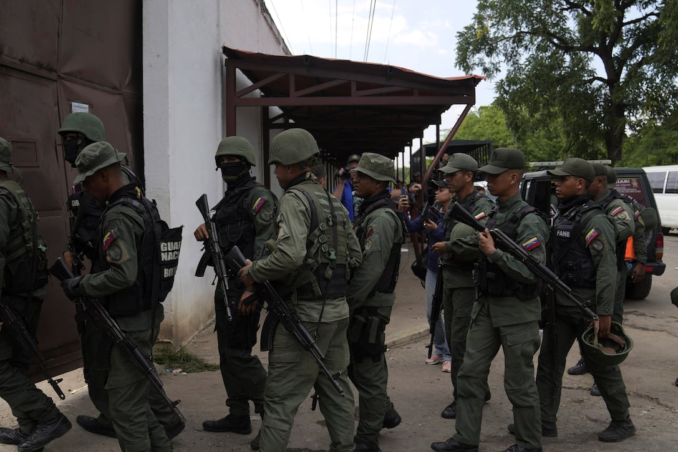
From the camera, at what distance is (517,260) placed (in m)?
4.01

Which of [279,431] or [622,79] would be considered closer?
[279,431]

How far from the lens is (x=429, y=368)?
6362 mm

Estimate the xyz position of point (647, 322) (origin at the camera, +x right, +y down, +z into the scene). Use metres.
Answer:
(3.70, 1.16, 8.44)

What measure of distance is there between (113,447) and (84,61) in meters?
2.99

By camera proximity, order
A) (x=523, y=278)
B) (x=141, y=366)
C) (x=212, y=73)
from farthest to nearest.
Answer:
1. (x=212, y=73)
2. (x=523, y=278)
3. (x=141, y=366)

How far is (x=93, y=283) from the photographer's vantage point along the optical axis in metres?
3.21

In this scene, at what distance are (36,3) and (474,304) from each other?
3.59 m

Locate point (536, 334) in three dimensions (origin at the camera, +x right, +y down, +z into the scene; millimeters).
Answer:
(1179, 652, 4174)

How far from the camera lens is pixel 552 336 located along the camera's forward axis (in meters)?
4.55

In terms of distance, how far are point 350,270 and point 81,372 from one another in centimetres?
277

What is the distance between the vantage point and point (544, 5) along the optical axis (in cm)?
2582

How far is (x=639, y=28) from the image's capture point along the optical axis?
24447 millimetres

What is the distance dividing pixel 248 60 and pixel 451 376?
15.8 ft

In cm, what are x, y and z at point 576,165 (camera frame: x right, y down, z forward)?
(159, -41, 471)

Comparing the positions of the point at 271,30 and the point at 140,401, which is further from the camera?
the point at 271,30

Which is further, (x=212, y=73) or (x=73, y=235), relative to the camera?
(x=212, y=73)

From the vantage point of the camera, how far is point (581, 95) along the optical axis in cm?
2480

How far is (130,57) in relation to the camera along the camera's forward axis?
6.12 metres

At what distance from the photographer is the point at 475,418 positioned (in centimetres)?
419

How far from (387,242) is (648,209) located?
5.85m

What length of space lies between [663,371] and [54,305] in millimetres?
5178

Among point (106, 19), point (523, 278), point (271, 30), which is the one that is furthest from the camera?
point (271, 30)
